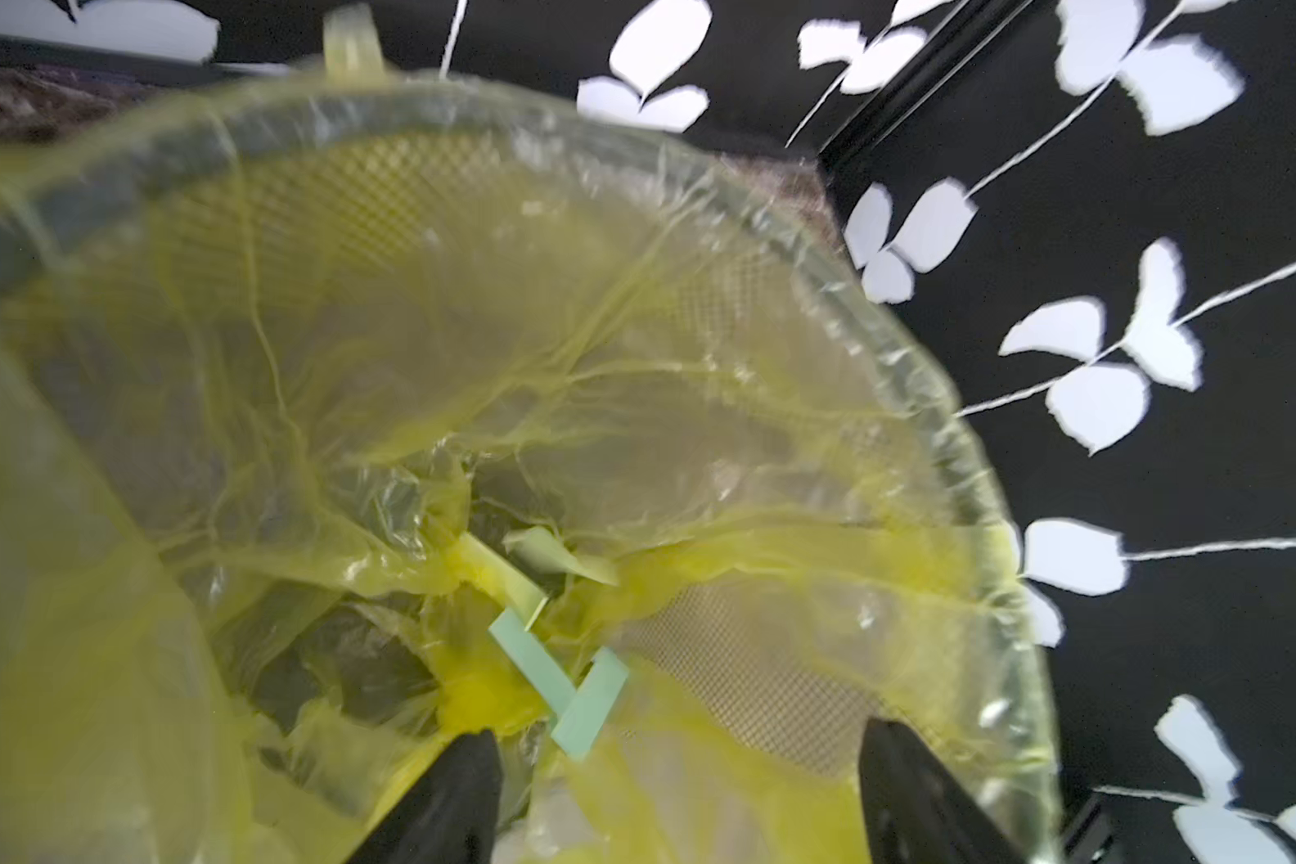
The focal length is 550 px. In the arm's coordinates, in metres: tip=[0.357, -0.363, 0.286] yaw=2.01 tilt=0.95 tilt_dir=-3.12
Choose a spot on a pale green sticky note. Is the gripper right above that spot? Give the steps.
Pale green sticky note: pixel (580, 723)
Going straight down, the gripper lands at: (447, 700)
Error right in the image: about 0.062 m
Error up in the image: about -0.011 m
Image right, in the arm's axes = (cos(yaw), sin(yaw)) = (cos(2.01), sin(2.01)) = (-0.425, 0.905)
Image up, in the arm's axes = (-sin(yaw), cos(yaw)) = (-0.905, -0.425)
Move = error right * image right + error up * image up = 0.062 * (-0.425, 0.905) + (-0.011) * (-0.905, -0.425) = (-0.016, 0.061) m
New position = tip + move = (0.357, -0.363) + (-0.016, 0.061) = (0.341, -0.302) m
Distance to move = sqrt((-0.016)^2 + 0.061^2) = 0.063 m
Lined up (within 0.02 m)? 0.063 >= 0.02, so no
